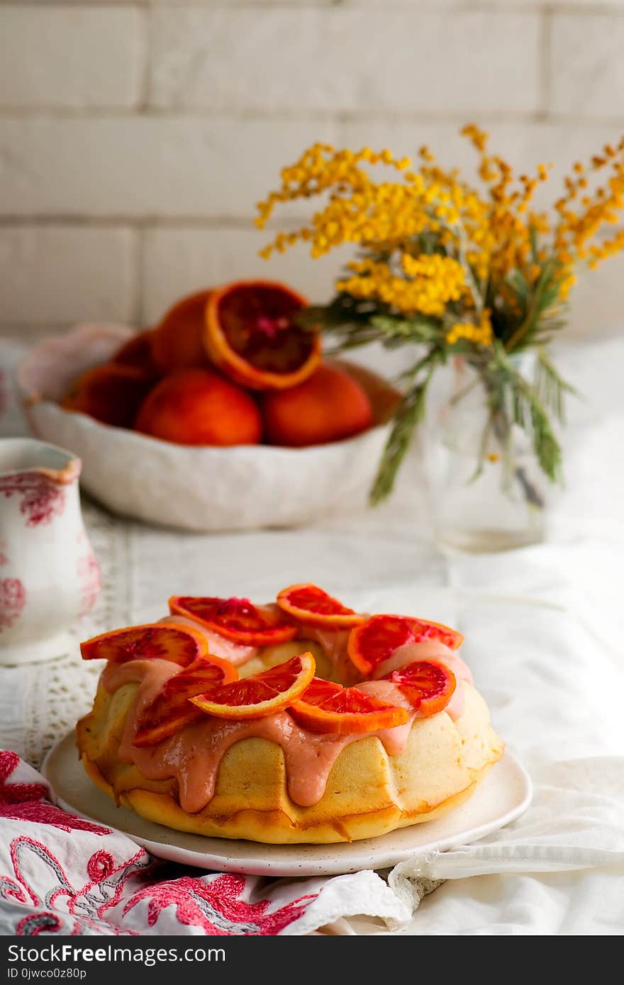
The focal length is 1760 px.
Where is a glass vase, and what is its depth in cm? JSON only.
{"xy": [483, 470], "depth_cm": 137.8}
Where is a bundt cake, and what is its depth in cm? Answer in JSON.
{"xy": [284, 720], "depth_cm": 88.5}
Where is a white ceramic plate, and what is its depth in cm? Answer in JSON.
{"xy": [295, 858], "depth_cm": 87.2}
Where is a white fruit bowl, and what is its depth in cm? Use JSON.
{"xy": [192, 467], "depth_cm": 134.6}
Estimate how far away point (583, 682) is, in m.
1.108
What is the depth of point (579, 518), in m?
1.404
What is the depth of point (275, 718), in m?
0.884
